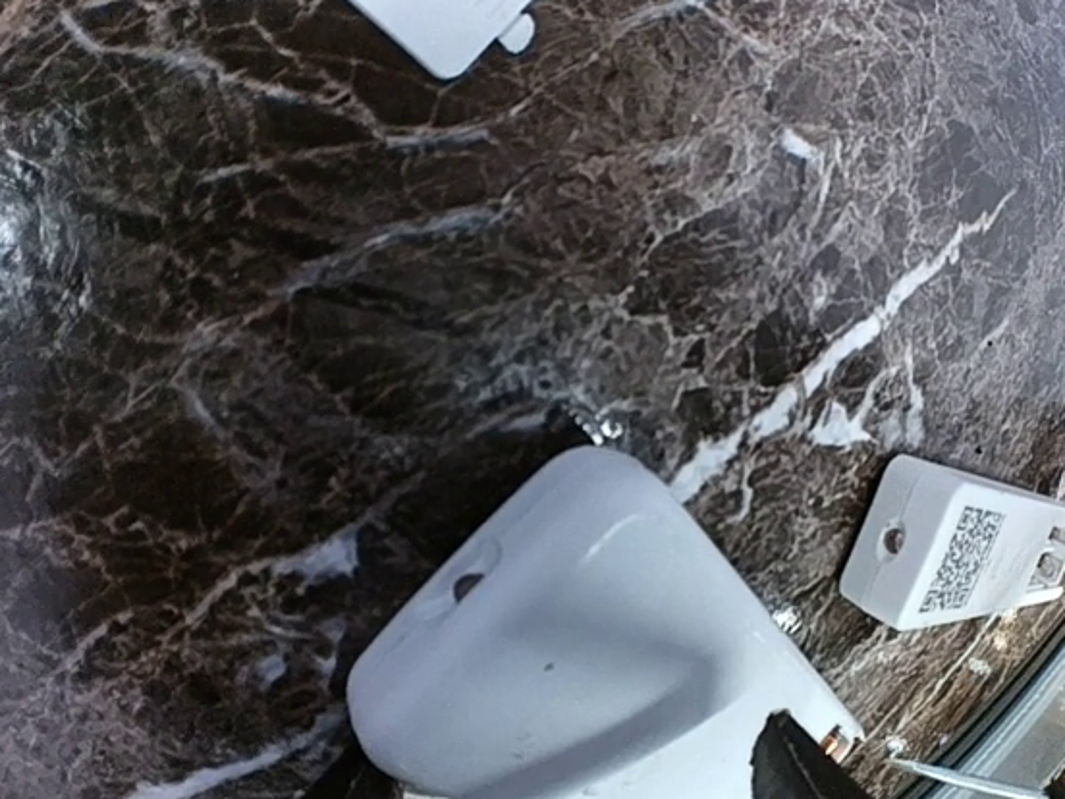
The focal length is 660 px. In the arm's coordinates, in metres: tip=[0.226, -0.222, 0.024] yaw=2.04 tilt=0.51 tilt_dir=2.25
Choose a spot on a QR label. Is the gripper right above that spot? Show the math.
QR label: pixel (977, 529)
Going straight down, the gripper lands at: (580, 752)
Gap right in the image ≈ 0.100 m
Gap up in the image ≈ 0.011 m
Image right, in the arm's axes = (cos(yaw), sin(yaw)) = (cos(2.04), sin(2.04)) = (-0.452, 0.892)
Image up, in the arm's axes = (-sin(yaw), cos(yaw)) = (-0.892, -0.452)
Move = gap right * image right + gap up * image up = 0.100 * (-0.452, 0.892) + 0.011 * (-0.892, -0.452) = (-0.055, 0.084) m
Goal = tip + move = (0.226, -0.222) + (-0.055, 0.084) = (0.171, -0.138) m
Length of the move = sqrt((-0.055)^2 + 0.084^2) = 0.100 m
Lined up (within 0.02 m)? 0.100 >= 0.02, so no
